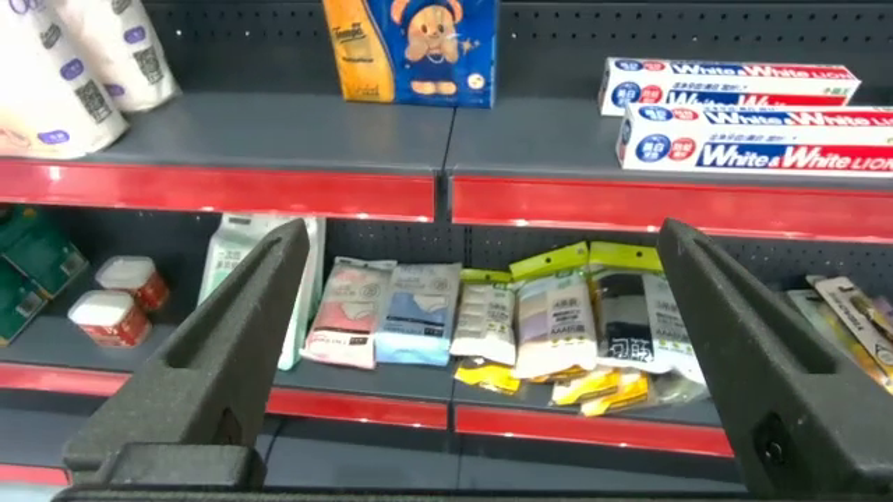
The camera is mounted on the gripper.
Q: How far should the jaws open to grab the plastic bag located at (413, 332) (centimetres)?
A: 11.2
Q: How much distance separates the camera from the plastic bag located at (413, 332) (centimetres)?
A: 70.7
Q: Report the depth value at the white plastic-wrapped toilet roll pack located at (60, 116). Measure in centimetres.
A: 41.6
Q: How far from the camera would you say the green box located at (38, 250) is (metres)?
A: 0.806
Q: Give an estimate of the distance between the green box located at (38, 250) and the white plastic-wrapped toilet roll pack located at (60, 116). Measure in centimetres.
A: 54.3
